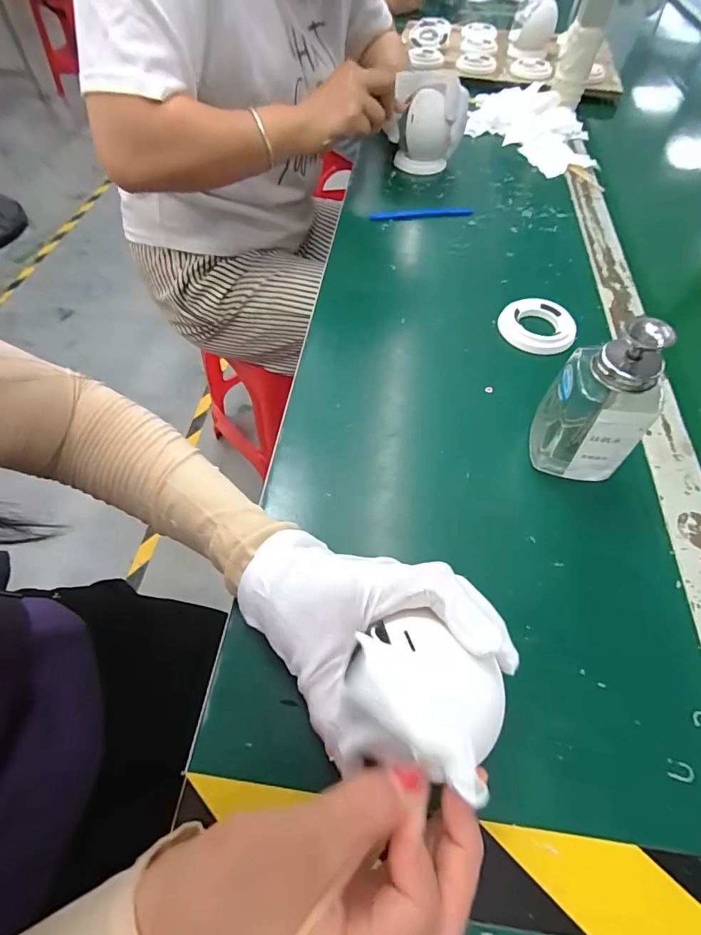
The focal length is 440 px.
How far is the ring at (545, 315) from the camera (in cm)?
43.2
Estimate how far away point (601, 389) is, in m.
0.278
